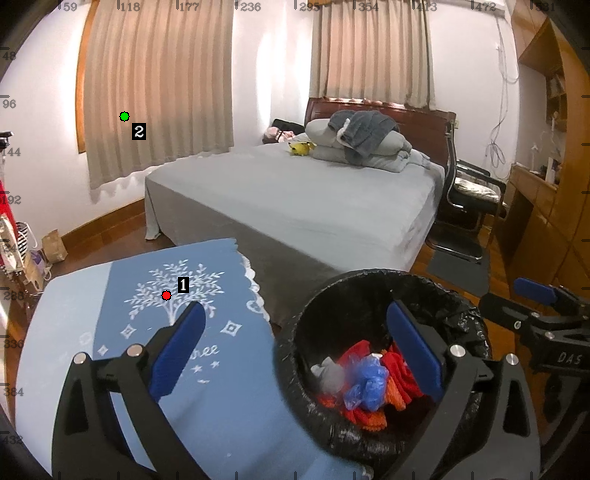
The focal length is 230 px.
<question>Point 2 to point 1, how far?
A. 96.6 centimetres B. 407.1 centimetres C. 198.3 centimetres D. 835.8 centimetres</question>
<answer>C.</answer>
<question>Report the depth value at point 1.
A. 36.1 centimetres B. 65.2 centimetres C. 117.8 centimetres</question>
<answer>A.</answer>
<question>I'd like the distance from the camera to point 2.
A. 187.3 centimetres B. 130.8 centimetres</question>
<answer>B.</answer>
